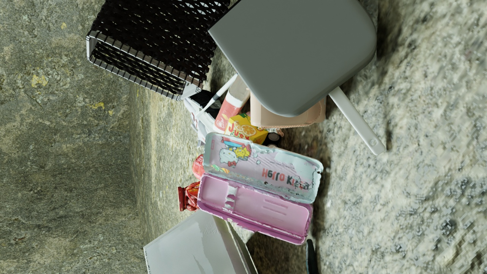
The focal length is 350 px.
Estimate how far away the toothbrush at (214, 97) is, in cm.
78.1
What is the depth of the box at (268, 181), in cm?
57.7
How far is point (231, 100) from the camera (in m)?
0.667
